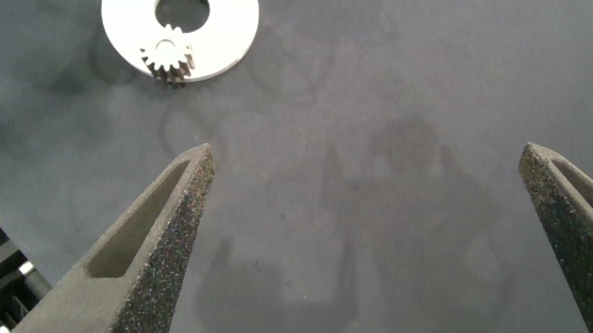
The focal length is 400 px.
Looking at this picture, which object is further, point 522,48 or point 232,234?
point 522,48

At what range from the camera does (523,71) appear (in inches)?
15.67

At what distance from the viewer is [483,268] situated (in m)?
0.352

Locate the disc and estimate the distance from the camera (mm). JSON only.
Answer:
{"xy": [208, 39], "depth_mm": 372}

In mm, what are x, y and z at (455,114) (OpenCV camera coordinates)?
(157, -52, 382)

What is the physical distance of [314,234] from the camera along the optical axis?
0.350 m

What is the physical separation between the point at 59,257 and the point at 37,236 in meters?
0.025

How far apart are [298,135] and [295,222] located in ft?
0.261

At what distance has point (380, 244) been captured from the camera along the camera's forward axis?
351 mm

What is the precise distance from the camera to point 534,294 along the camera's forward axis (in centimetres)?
35.0

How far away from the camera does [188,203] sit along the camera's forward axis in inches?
4.20

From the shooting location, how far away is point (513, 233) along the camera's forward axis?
1.185 feet

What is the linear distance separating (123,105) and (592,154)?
45.8cm

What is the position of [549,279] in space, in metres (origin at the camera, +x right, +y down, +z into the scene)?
(0.240, 0.108, 0.354)

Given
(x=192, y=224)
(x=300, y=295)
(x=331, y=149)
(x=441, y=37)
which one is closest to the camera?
(x=192, y=224)

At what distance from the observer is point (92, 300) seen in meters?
0.076

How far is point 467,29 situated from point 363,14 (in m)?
0.112
